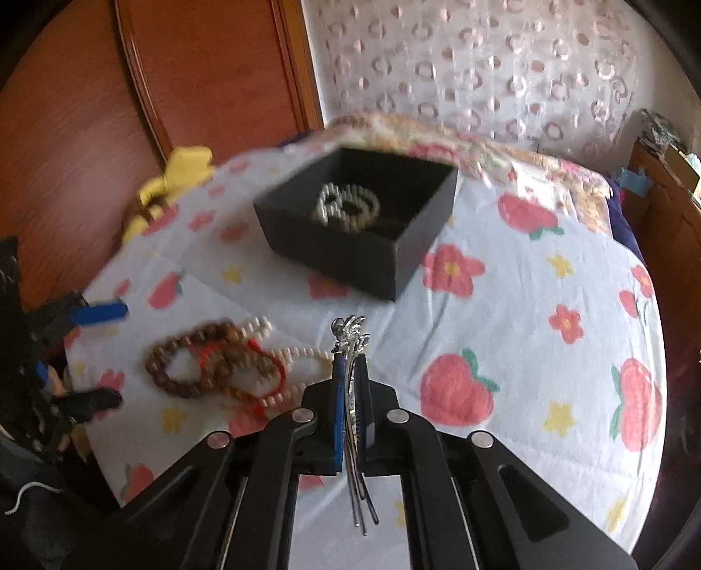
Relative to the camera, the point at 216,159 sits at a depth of 32.8 inches.
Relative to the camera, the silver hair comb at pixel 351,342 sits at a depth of 5.0 inches.
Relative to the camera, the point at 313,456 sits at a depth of 2.7 inches.
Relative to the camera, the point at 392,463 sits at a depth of 2.7 inches.
